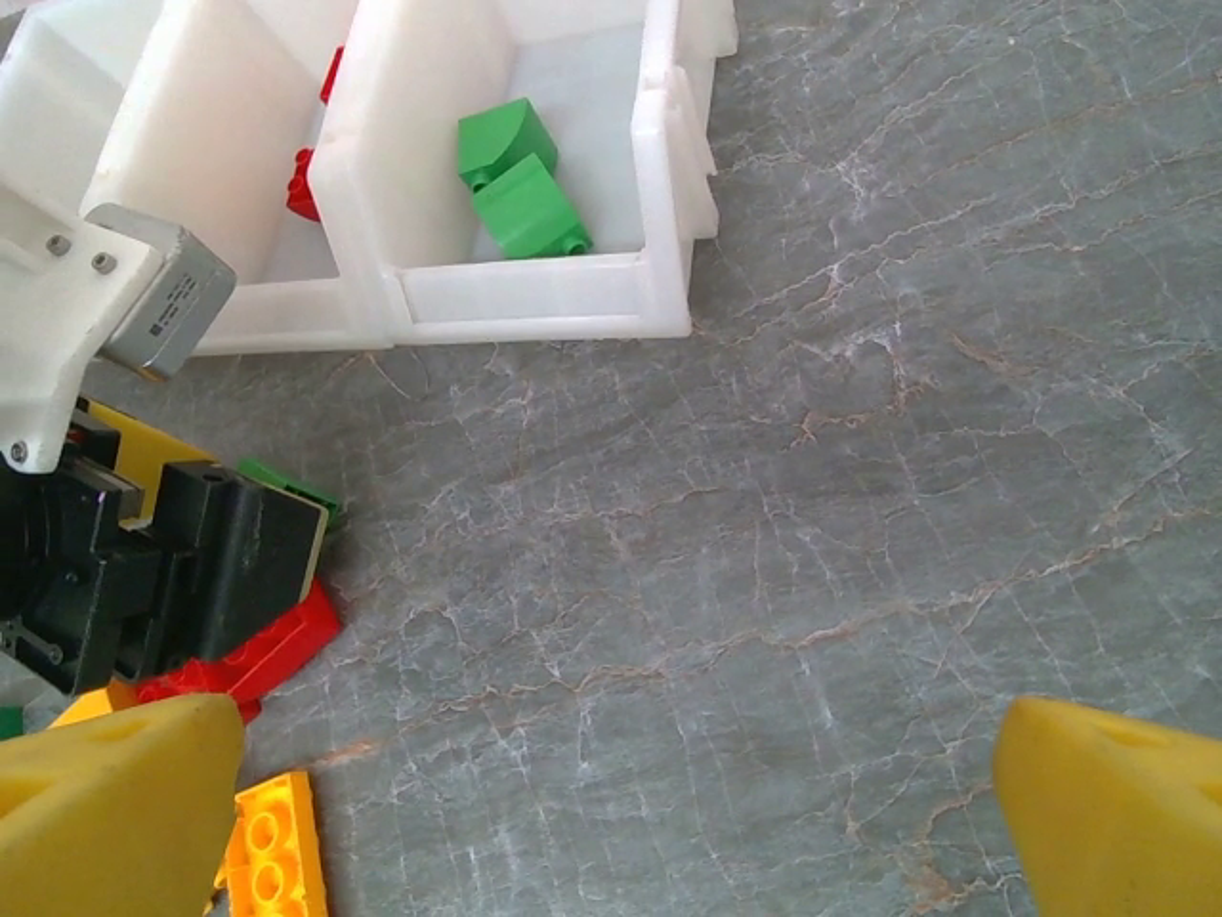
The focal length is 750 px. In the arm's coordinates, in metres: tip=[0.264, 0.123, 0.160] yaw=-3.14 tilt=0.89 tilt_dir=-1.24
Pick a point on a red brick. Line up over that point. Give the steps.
Red brick: pixel (258, 660)
Where the gripper would land: (803, 738)
Gap right in the image ≈ -0.190 m
Gap up in the image ≈ 0.027 m
Image right, in the arm's axes = (cos(yaw), sin(yaw)) = (cos(-3.14), sin(-3.14)) = (-1.000, -0.002)
Image up, in the arm's axes = (-sin(yaw), cos(yaw)) = (0.002, -1.000)
Move = gap right * image right + gap up * image up = -0.190 * (-1.000, -0.002) + 0.027 * (0.002, -1.000) = (0.190, -0.027) m
Target = tip + move = (0.264, 0.123) + (0.190, -0.027) = (0.454, 0.096) m
Distance to move = sqrt(0.190^2 + (-0.027)^2) = 0.192 m
Lined up before moving (within 0.02 m)? 0.192 >= 0.02, so no
